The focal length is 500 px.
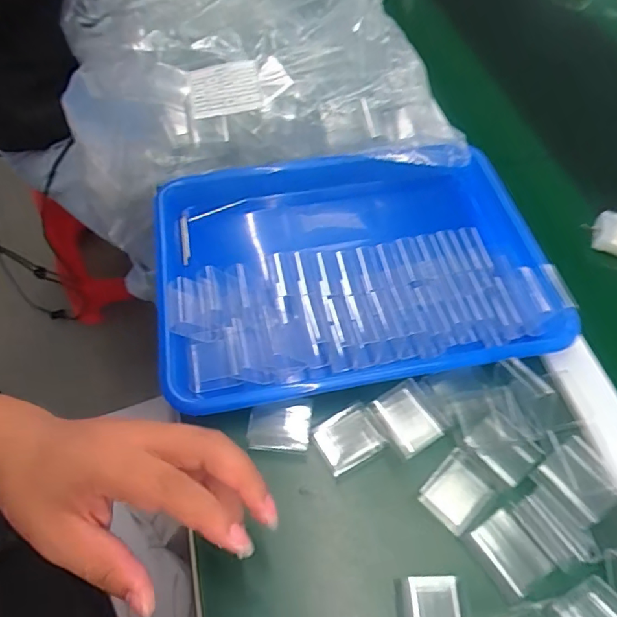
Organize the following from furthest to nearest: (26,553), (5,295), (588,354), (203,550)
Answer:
(5,295) → (588,354) → (26,553) → (203,550)

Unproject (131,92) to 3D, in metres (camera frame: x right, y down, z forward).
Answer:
(-0.176, -0.215, 0.498)

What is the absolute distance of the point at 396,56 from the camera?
0.539 metres

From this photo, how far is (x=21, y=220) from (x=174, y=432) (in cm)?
97.4

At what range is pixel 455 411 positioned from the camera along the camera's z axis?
0.375 m

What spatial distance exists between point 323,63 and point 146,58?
0.174m

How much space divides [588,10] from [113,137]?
0.745 metres

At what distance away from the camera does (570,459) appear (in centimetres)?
34.8

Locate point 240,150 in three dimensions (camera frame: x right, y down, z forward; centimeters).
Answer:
(-6.9, -16.0, 50.5)

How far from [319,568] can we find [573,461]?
18.9 centimetres

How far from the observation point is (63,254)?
1.082 meters

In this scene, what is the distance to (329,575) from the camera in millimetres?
324

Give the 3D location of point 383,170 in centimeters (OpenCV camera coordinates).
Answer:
(7.5, -13.7, 49.9)

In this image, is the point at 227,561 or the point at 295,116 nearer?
the point at 227,561

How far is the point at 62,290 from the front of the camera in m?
1.178

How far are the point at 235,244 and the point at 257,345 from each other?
112 mm

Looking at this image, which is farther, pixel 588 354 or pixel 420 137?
pixel 420 137

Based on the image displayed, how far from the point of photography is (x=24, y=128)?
2.511ft

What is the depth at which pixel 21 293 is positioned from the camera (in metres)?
1.224

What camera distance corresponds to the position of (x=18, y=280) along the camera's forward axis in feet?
3.942

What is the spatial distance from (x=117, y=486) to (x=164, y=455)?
0.090 ft

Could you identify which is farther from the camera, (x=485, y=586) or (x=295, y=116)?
(x=295, y=116)

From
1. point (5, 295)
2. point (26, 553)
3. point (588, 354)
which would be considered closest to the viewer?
point (26, 553)
